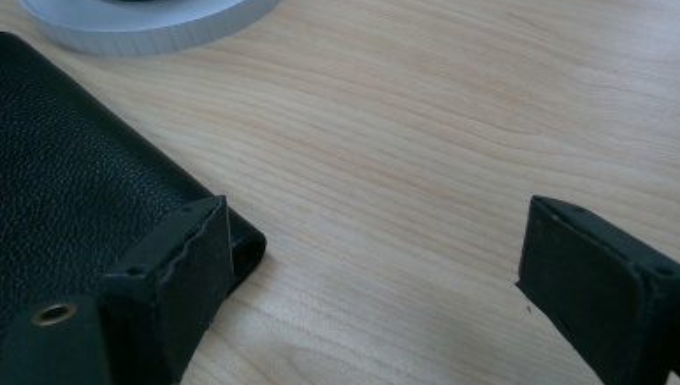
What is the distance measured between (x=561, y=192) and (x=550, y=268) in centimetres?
8.1

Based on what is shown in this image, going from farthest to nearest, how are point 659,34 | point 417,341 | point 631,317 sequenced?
point 659,34 → point 417,341 → point 631,317

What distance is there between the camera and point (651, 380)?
0.065 meters

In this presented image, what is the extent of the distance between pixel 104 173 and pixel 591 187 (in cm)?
18.7

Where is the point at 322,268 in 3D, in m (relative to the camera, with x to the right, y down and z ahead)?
(-0.006, 0.026, 0.133)

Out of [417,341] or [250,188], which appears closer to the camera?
[417,341]

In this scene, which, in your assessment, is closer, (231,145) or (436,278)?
(436,278)

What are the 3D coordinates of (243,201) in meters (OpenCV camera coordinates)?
(-0.038, 0.003, 0.150)

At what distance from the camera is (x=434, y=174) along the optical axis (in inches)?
6.17

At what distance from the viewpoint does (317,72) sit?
195 mm

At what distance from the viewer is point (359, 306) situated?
12.5 centimetres

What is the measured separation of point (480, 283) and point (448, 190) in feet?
0.129

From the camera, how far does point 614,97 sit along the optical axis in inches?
7.16

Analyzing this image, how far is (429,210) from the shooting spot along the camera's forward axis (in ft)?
0.482

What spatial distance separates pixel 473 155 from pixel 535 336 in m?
0.075

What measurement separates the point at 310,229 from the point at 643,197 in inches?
5.21

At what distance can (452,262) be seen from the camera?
5.28 inches

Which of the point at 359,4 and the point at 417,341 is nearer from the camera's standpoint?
the point at 417,341

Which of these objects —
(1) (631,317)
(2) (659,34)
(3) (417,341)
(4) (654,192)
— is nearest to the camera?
(1) (631,317)

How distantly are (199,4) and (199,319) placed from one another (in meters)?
0.192

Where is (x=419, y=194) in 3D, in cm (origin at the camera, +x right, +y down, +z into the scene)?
(3.1, 0.1, 15.1)

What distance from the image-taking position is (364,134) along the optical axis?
0.170 m

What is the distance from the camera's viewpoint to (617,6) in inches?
8.95
